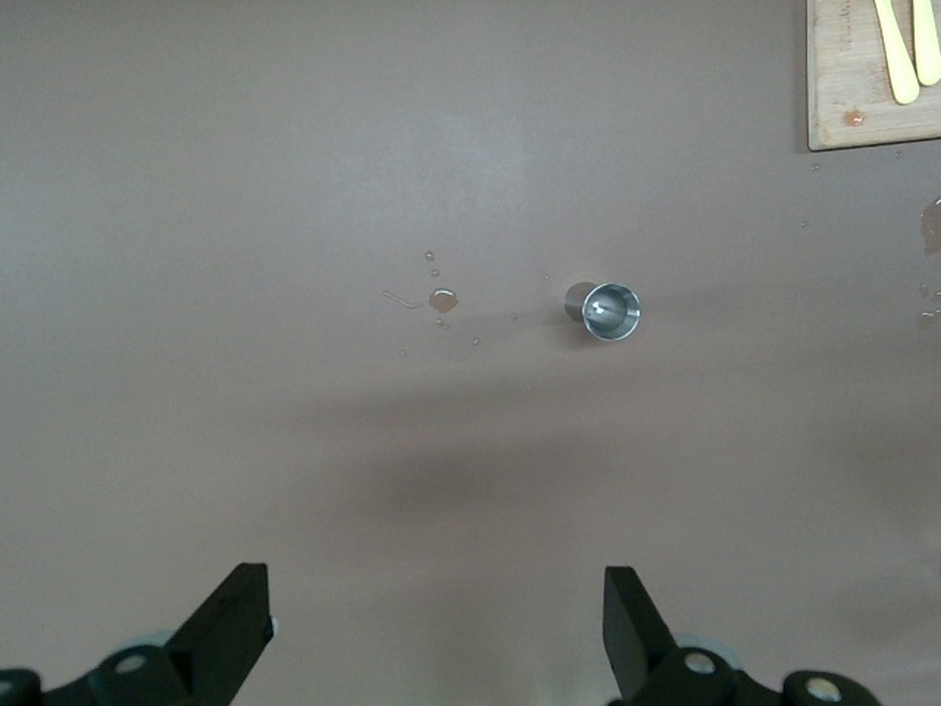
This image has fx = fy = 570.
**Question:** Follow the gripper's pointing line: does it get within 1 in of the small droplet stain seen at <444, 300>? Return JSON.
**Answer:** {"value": false}

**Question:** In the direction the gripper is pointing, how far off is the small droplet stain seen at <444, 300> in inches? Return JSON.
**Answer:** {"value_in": 16.6}

